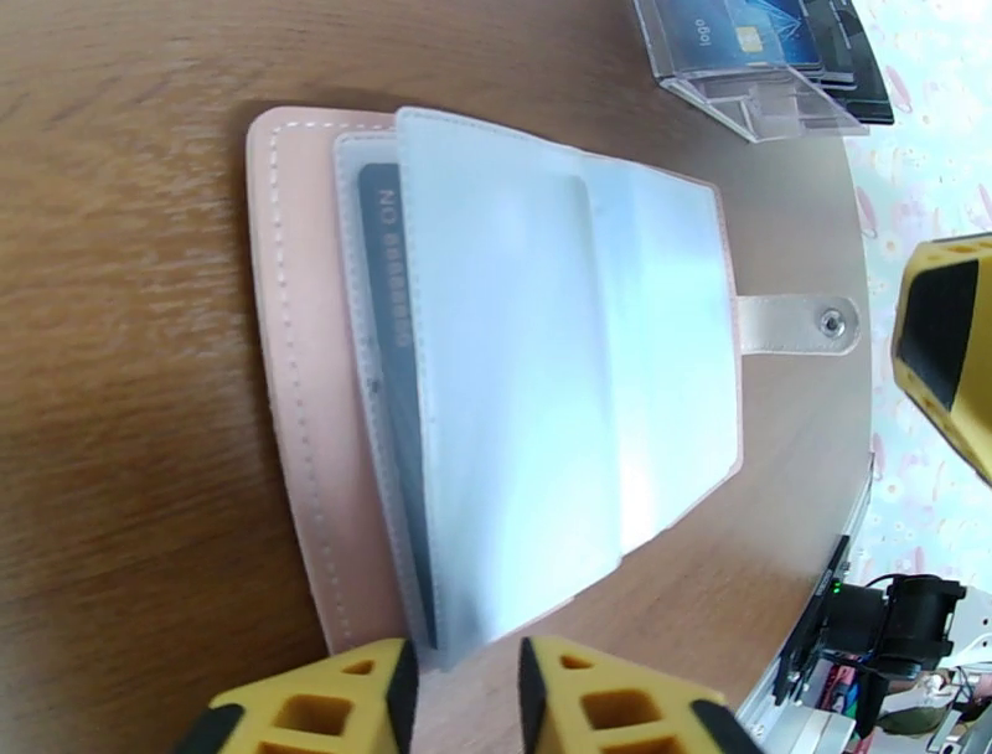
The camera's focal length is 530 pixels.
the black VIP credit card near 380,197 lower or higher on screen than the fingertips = higher
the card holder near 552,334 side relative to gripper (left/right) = right
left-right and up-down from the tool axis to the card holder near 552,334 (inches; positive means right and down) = 0.6, -1.8
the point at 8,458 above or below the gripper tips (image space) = above
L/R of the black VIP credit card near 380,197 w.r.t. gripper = left
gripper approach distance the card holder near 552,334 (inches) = 1.6
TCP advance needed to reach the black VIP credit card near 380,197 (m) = 0.031
